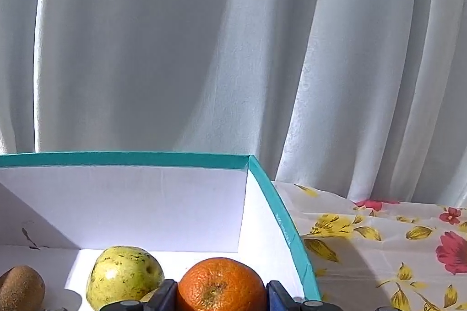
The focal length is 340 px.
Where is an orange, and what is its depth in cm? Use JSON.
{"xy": [220, 300], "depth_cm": 11.5}
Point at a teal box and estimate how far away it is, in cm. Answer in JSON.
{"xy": [288, 228], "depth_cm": 21.0}
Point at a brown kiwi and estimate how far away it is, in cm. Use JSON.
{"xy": [11, 298], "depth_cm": 22.2}
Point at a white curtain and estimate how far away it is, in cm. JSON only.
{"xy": [169, 35], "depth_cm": 37.4}
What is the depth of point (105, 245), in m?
0.337
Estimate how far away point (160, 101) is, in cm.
42.0
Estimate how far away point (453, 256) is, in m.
0.362
